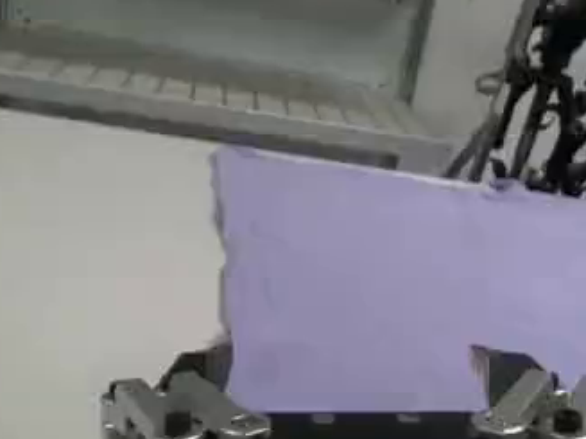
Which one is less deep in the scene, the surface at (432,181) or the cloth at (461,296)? The cloth at (461,296).
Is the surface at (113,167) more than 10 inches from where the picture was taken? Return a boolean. True
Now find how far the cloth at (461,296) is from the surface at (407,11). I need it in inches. Roughly 41.2 inches.
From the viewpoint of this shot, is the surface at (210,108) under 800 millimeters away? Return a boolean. False
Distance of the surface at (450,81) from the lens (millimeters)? Roughly 1385 millimeters.
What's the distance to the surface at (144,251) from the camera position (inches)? Roughly 16.5 inches.
